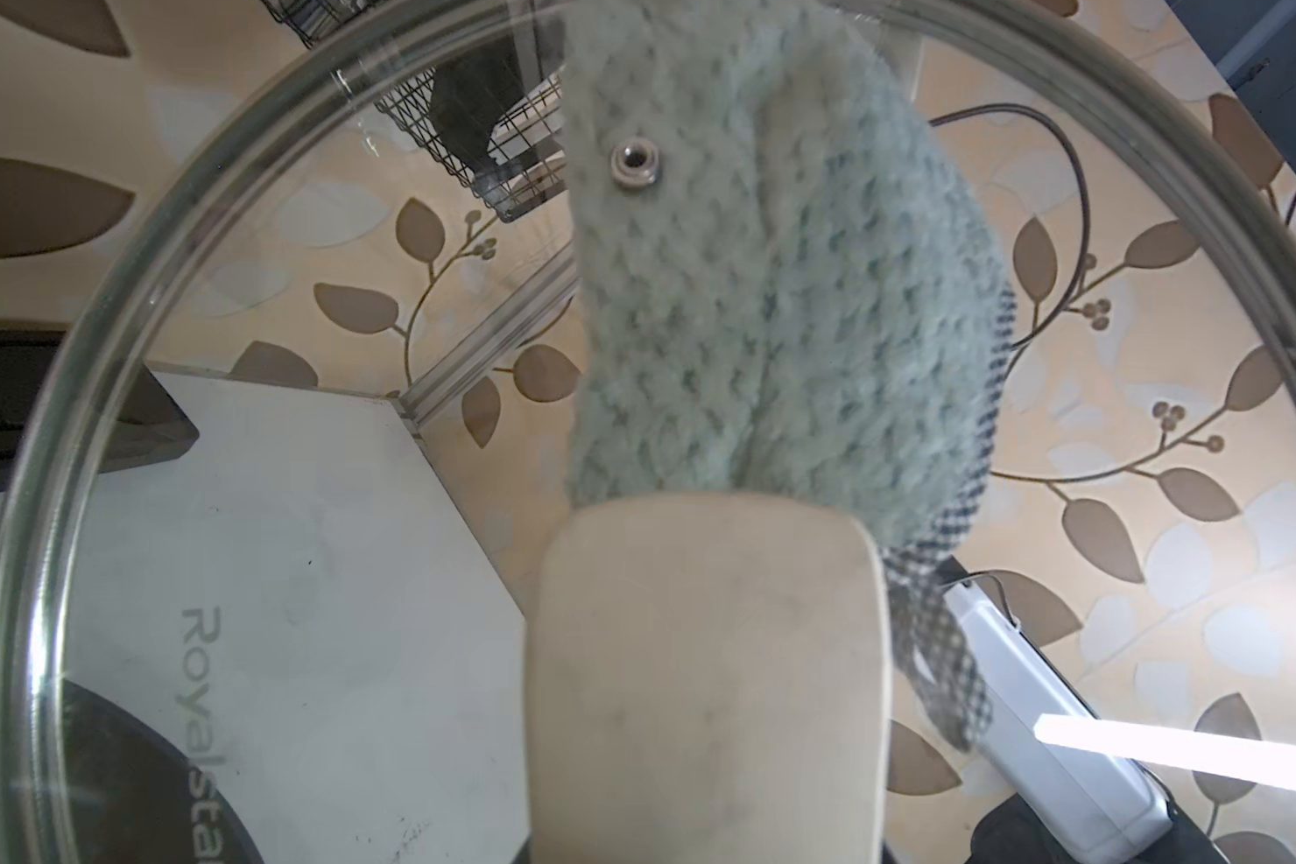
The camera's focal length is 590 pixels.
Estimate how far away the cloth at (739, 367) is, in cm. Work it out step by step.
Physical span ≈ 6.6 cm
Opposite edges: (588, 367), (1006, 367)
Span in the image = 1006 - 588 = 418 px
Depth = focal length * physical span / span in the image = 590 * 6.6 / 418 = 9.3 cm
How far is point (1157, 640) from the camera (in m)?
0.635
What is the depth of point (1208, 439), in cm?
62.2
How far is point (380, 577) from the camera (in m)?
0.550
